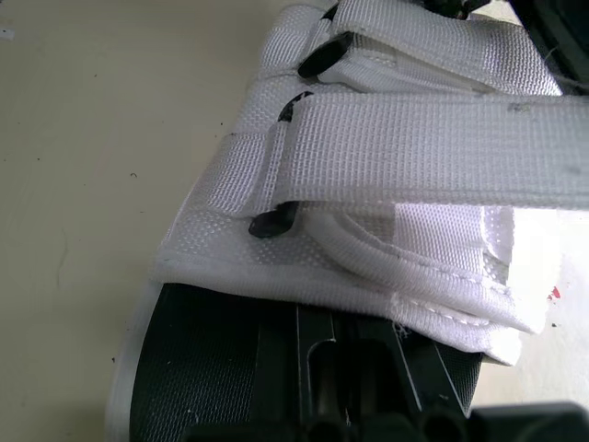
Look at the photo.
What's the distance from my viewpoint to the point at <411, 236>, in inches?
2.7in
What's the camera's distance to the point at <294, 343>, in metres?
0.063m
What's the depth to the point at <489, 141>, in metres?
0.062m
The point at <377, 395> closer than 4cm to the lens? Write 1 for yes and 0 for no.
0
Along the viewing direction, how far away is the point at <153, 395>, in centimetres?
7.9cm
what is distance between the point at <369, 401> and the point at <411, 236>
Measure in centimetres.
3.1cm
